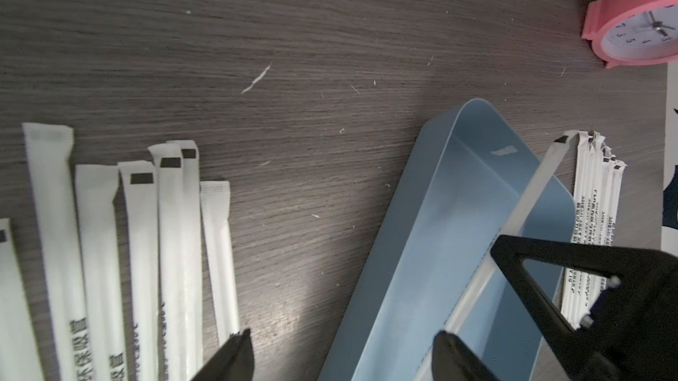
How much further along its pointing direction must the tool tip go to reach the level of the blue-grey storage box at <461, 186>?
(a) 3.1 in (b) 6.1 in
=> (b)
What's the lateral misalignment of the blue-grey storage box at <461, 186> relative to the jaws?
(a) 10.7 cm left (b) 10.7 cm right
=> (b)
